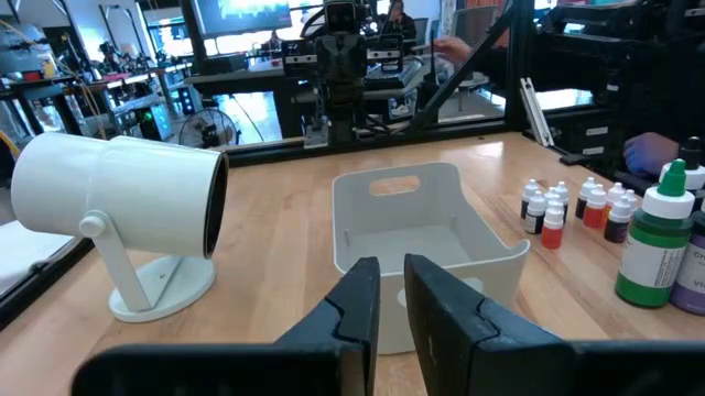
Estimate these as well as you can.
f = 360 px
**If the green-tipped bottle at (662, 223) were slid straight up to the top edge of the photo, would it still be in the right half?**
yes

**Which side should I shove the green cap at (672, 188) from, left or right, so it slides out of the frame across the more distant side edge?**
right

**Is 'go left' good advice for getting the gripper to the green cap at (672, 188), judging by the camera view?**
no

